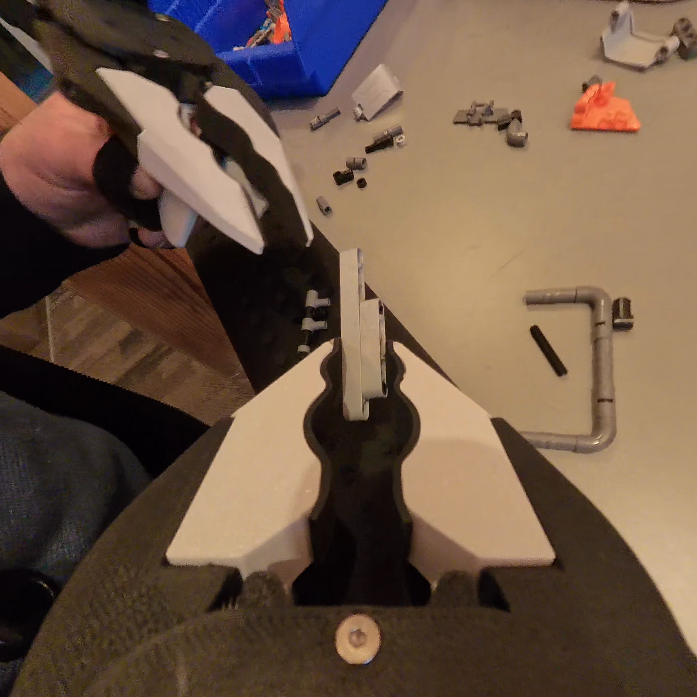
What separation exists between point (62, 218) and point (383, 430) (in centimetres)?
23.2

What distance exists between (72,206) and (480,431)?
262mm

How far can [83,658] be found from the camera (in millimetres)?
48

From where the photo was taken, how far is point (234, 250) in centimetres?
30.9

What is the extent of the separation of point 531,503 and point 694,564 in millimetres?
128

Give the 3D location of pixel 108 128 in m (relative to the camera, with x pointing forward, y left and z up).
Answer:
(0.205, 0.120, 0.109)

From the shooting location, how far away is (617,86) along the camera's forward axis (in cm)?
25.3

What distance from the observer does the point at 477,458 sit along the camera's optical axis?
79 mm

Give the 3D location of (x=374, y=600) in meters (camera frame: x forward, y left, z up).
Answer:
(0.154, -0.012, -0.110)

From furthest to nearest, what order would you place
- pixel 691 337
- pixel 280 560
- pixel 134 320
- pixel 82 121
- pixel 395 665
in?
pixel 134 320, pixel 82 121, pixel 691 337, pixel 280 560, pixel 395 665

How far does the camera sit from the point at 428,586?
149mm

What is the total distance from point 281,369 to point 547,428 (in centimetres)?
15.2

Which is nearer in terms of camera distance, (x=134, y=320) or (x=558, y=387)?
(x=558, y=387)

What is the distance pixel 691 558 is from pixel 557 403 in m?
0.08

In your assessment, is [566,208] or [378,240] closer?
[566,208]

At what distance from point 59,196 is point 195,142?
111 mm

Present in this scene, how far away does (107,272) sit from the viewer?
2.218ft

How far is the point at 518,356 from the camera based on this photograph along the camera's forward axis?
0.20 metres

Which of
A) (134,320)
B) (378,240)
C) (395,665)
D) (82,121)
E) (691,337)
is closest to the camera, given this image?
(395,665)

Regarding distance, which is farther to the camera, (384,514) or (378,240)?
(378,240)

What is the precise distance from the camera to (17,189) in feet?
0.76

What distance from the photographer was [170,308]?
2.552 ft

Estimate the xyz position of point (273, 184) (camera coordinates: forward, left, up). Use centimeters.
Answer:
(19.3, 3.6, 7.9)
